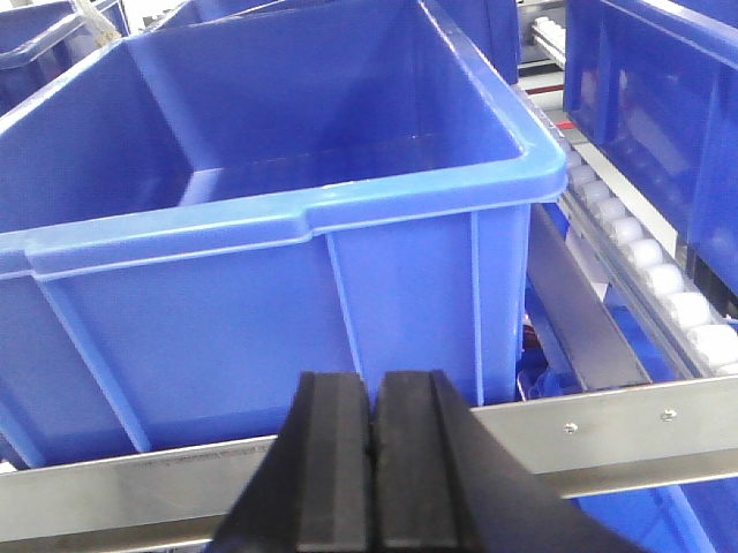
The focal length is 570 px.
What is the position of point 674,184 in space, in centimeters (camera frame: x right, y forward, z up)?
(24.5, 46.6, 5.8)

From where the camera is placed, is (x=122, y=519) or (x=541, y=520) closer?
(x=541, y=520)

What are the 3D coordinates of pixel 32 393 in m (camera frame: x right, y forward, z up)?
(-0.183, 0.316, -0.075)

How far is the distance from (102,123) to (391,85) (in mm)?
313

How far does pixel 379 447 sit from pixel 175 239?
0.183 meters

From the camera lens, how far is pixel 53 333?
290 mm

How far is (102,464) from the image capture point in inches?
13.17

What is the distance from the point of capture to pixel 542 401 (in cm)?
32.6

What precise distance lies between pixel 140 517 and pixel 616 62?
53.3 cm

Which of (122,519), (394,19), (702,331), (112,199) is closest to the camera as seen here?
(122,519)

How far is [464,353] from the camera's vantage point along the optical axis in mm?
313

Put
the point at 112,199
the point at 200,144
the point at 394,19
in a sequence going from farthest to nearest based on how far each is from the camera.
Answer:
the point at 200,144
the point at 394,19
the point at 112,199

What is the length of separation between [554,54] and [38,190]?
84.0cm

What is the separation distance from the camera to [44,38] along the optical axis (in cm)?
69.0

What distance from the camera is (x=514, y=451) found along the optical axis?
346mm

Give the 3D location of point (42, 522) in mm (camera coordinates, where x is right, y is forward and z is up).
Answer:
(-192, 339, -156)

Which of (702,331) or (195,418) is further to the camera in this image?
(702,331)

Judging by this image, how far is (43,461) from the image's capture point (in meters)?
0.347

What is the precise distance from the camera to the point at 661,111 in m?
0.463

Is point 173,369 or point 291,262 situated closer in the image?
point 291,262

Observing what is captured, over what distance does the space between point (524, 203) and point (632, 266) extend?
26.4 cm

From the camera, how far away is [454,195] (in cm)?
24.4

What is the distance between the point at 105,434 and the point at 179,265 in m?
0.137
